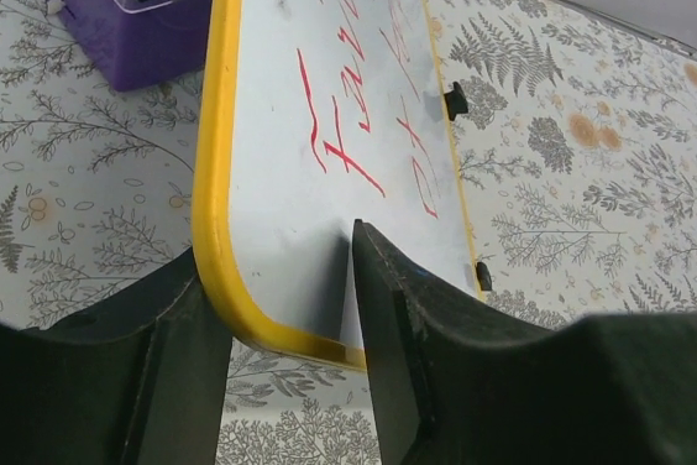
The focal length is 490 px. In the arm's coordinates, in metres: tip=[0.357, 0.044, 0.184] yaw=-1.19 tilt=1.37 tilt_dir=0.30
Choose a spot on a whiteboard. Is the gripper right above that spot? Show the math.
Whiteboard: at (340, 140)
Spot straight below the gripper: (297, 231)
Gap right in the picture ≈ 0.016 m
Gap up in the picture ≈ 0.037 m
Picture right, in the arm's axes = (cos(yaw), sin(yaw)) = (cos(-1.19), sin(-1.19)) = (0.372, -0.928)
Picture up, in the arm's axes = (-sin(yaw), cos(yaw)) = (0.928, 0.372)
Move = gap right · picture right + gap up · picture up = 0.016 · (0.372, -0.928) + 0.037 · (0.928, 0.372) = (0.040, -0.001) m
Goal = tip + move = (0.357, 0.044) + (0.040, -0.001) = (0.397, 0.043) m
Length of the move = √(0.040² + (-0.001)²) = 0.040 m
Lined up (within 0.02 m)? 0.040 ≥ 0.02, so no
